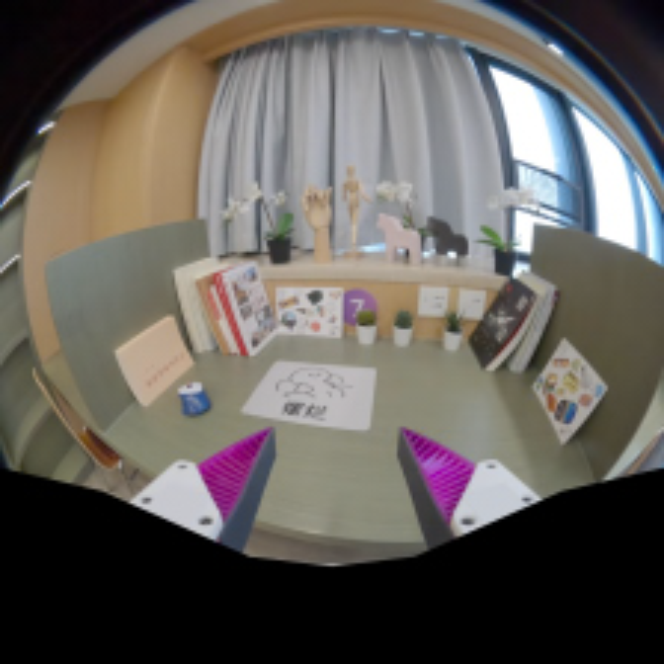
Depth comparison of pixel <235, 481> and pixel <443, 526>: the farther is pixel <235, 481>.
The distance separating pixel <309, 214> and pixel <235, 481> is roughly 30.1 inches.
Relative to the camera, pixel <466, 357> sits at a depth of 25.5 inches.
